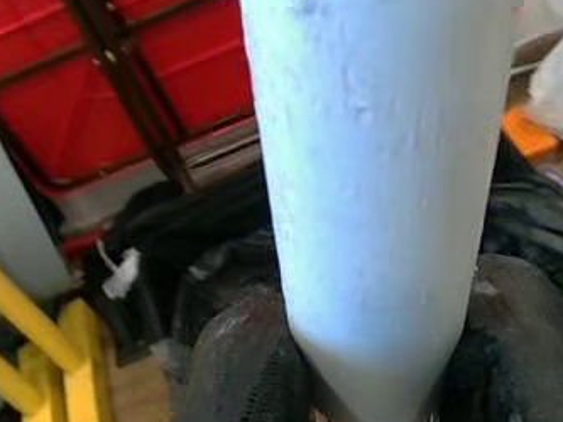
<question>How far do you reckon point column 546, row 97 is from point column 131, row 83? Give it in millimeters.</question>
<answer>608 millimetres</answer>
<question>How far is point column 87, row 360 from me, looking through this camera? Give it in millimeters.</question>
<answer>1043 millimetres</answer>
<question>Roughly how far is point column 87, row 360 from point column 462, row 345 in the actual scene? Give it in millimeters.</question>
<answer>1036 millimetres</answer>
